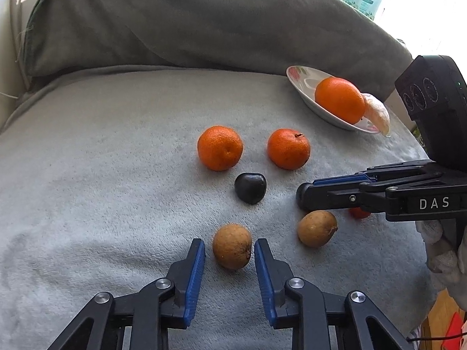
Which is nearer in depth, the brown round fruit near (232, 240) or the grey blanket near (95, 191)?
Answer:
the brown round fruit
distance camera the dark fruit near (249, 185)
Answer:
15 centimeters
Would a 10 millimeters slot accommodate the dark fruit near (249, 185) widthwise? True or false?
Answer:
false
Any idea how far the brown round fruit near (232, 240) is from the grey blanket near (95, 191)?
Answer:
11 centimeters
